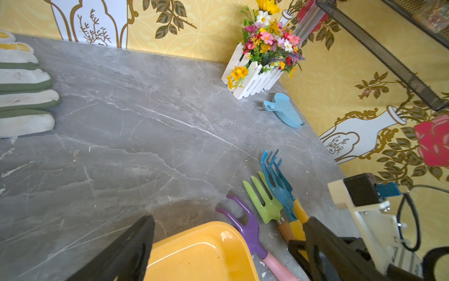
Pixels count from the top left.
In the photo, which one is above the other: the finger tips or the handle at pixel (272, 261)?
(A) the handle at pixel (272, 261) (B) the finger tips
B
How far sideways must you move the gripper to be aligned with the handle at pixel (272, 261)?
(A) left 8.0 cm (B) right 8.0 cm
B
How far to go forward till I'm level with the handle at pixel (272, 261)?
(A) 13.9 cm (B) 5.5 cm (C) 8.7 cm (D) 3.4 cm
C
